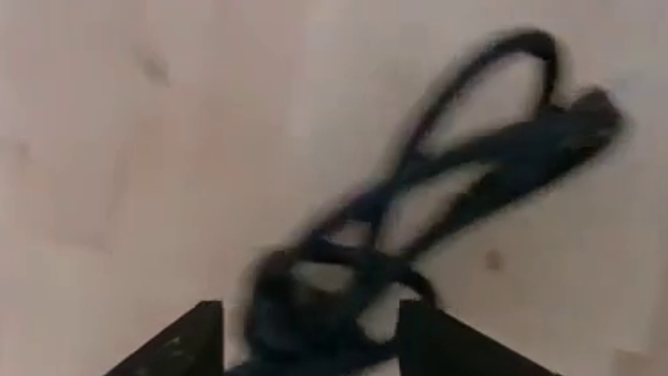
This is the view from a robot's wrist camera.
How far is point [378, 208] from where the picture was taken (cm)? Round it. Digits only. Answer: 13
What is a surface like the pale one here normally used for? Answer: It is normally used for putting or working on things.
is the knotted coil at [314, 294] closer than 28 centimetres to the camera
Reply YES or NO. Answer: YES
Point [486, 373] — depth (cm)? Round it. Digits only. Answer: 8
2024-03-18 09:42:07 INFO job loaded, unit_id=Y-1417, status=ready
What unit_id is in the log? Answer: Y-1417
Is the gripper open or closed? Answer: The gripper is open.
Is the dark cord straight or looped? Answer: Looped and tangled
